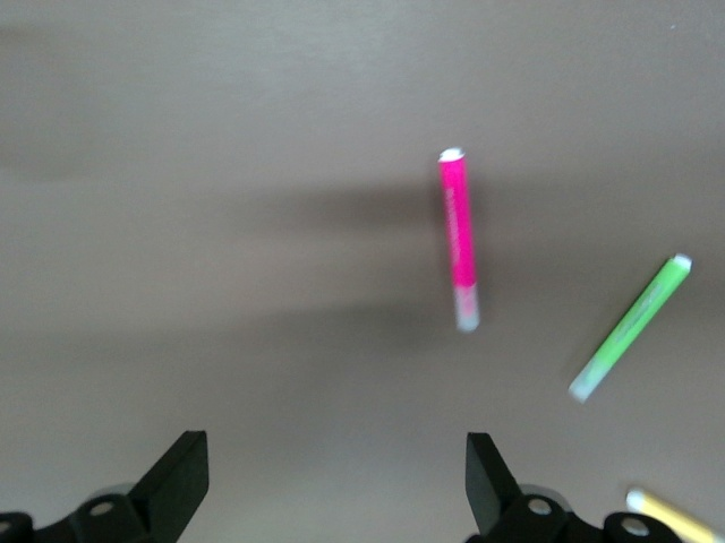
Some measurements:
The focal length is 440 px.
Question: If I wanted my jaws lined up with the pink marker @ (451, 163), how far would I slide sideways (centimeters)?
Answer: 6.7cm right.

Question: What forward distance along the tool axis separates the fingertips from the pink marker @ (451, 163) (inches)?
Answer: 5.5in.

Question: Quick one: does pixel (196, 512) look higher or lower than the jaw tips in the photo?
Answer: Lower.

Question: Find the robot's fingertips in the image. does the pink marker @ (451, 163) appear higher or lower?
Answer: Higher.

